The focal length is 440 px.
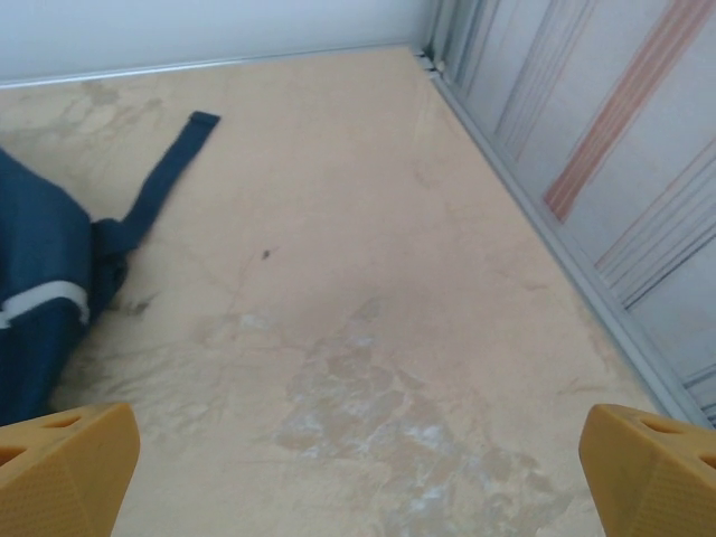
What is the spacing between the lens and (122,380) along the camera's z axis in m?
0.268

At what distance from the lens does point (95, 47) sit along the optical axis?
1.532ft

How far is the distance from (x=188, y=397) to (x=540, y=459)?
216 millimetres

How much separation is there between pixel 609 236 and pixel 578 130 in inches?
3.63

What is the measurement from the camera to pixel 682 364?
1.061 ft

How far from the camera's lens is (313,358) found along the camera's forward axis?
0.287m

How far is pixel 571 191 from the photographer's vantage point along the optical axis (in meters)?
0.389

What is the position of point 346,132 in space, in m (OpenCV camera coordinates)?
(-0.009, -0.126, 0.415)

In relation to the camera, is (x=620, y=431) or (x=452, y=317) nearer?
(x=620, y=431)

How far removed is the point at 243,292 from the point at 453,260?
6.30 inches

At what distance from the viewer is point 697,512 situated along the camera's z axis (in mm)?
64

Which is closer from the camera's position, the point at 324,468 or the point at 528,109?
the point at 324,468

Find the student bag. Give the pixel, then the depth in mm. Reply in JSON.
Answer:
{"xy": [40, 291], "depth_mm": 229}

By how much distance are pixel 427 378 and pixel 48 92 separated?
430mm

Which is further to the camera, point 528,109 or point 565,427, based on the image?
point 528,109

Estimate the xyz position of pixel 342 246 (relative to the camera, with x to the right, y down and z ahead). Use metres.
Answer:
(-0.010, -0.015, 0.340)

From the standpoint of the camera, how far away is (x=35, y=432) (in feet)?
0.253

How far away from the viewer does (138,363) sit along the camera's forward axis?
27.5cm
